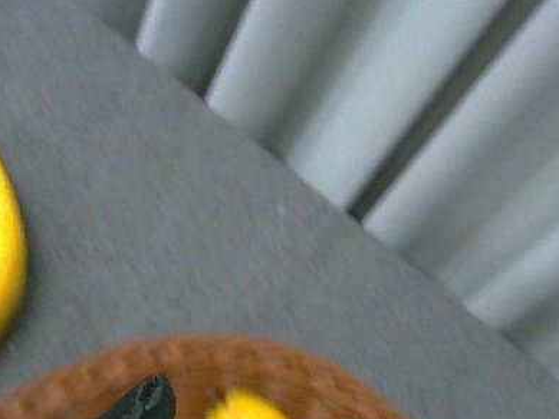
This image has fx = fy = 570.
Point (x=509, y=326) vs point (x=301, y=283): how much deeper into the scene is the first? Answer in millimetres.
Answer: 70 mm.
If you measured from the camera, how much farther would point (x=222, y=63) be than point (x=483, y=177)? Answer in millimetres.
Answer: 84 mm.
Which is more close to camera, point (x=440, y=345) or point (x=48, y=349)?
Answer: Point (x=48, y=349).
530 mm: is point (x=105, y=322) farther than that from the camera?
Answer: No.
